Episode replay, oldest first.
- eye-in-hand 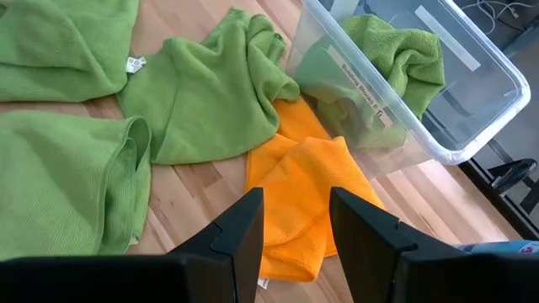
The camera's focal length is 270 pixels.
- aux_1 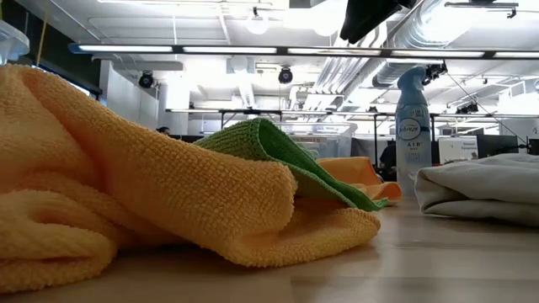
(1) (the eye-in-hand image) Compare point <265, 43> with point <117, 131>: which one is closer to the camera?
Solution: Point <117, 131>.
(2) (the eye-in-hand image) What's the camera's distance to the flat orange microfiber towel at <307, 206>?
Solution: 0.331 m.
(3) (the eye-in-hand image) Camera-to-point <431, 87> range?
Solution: 0.370 m.
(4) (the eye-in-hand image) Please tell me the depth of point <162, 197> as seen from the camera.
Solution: 0.318 m.
